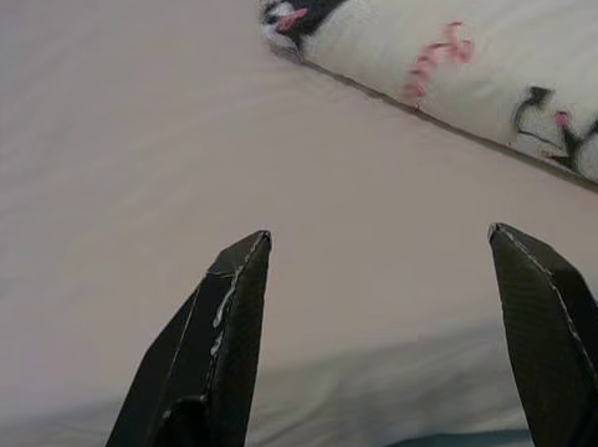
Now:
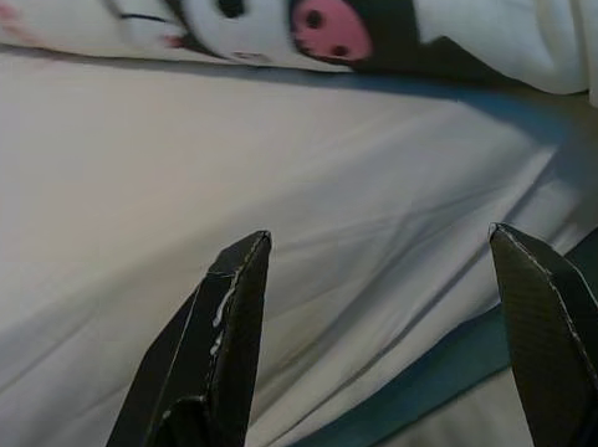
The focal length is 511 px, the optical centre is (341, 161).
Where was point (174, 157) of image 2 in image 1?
hidden
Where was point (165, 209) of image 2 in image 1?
hidden
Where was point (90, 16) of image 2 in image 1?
[489, 120]
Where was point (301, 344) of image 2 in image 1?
hidden
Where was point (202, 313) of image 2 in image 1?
on the gripper
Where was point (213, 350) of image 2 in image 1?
on the gripper
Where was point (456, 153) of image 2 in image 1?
out of view
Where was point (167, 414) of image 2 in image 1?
on the gripper
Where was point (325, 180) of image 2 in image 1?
out of view
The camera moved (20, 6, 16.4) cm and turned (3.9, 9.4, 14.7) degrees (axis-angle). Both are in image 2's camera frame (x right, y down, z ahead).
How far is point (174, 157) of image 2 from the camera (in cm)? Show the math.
In image 1: hidden, so can't triangulate
Depth by eye ≈ 27.2 cm
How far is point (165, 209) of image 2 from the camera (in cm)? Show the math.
In image 1: hidden, so can't triangulate
Depth by eye ≈ 25.2 cm
